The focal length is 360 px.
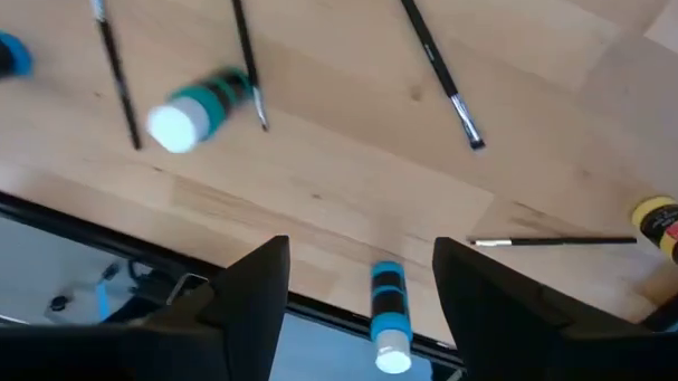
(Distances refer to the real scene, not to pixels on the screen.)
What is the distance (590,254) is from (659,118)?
12.8 cm

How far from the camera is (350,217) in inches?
13.13

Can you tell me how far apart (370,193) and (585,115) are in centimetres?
17.4

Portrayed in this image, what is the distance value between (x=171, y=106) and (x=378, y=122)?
0.15 m

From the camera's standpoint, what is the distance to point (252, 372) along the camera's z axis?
73 millimetres

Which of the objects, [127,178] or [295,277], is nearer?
[127,178]

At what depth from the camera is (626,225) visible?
12.41 inches

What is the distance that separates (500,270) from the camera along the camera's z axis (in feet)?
0.27

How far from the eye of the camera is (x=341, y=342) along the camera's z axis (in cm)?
41.8

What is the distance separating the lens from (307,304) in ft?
1.29

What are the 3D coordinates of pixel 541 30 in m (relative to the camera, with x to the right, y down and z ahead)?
(0.137, -0.108, 0.247)

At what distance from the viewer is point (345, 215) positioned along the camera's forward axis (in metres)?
0.33

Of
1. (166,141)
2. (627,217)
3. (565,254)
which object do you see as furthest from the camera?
(565,254)

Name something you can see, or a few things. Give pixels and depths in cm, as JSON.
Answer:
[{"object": "yellow pot", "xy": [662, 220], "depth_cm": 28.2}, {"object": "blue pot", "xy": [389, 316], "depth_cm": 29.9}, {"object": "green white-capped pot", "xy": [199, 104], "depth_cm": 20.5}]

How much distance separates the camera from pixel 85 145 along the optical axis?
31.8cm

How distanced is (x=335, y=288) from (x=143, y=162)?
222 mm

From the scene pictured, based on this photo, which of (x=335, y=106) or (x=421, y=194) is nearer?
(x=335, y=106)

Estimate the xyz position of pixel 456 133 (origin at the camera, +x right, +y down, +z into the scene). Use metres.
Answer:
(0.092, -0.045, 0.287)
